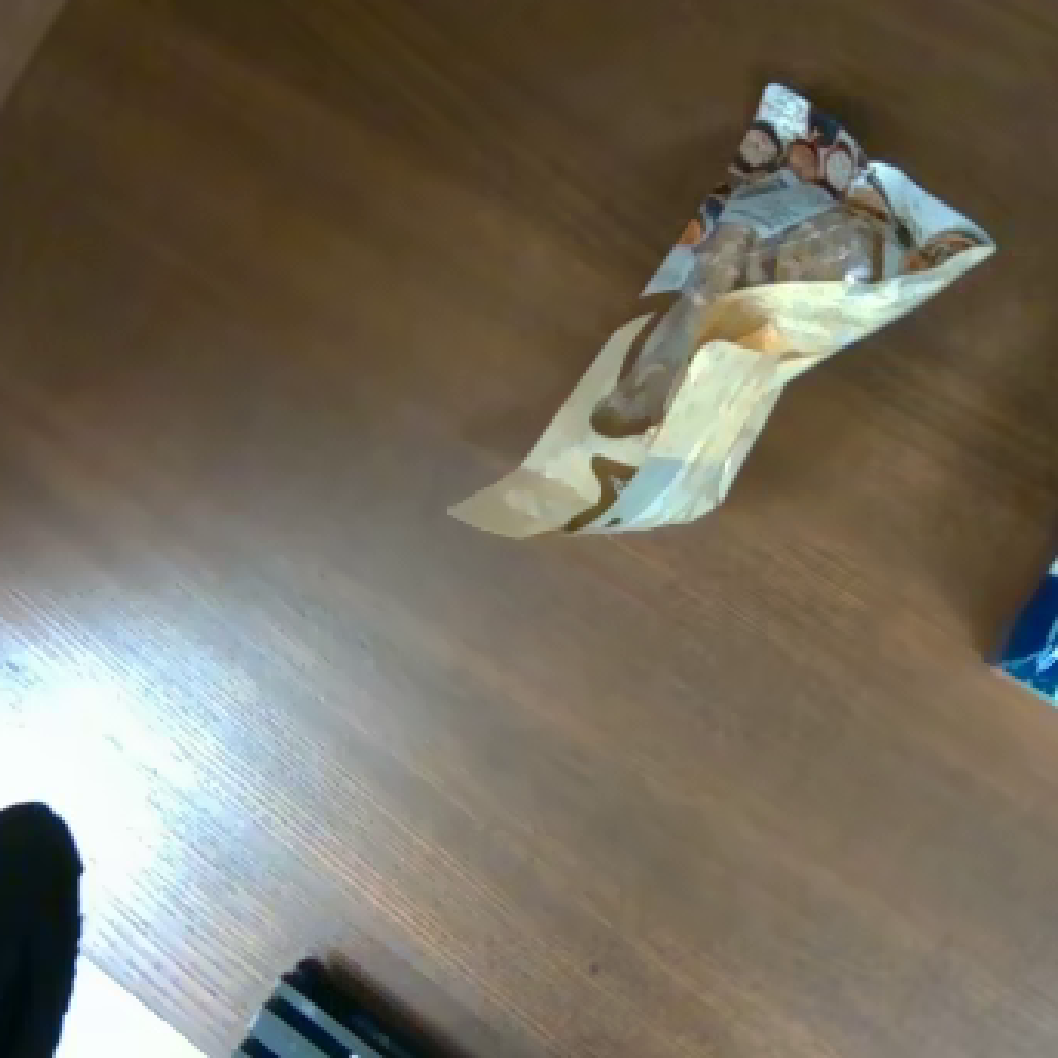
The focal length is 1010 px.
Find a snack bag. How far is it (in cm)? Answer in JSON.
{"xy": [825, 245], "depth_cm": 35.2}
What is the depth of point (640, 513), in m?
0.357
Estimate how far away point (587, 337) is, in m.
0.430
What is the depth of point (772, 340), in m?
0.379
